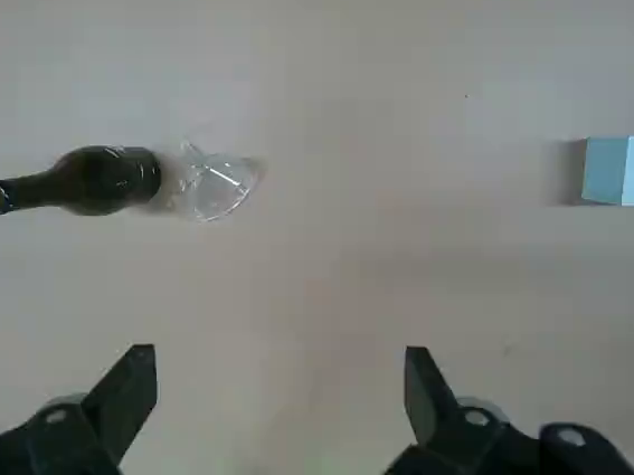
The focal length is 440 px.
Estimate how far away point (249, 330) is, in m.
0.672
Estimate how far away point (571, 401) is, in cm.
68.7
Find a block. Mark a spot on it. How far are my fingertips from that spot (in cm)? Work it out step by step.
Where the fingertips would meet: at (283, 353), depth: about 15.6 cm
Block: at (623, 167), depth: about 56.2 cm
Ahead = object depth - fingertip depth = 56.2 - 15.6 = 40.6 cm
Right of the fingertips: about 42.3 cm
Down from the fingertips: about -11.1 cm
Straight-line distance = sqrt(ahead^2 + right^2 + down^2) = sqrt(40.6^2 + 42.3^2 + (-11.1)^2) = 59.7 cm
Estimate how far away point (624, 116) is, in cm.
62.9
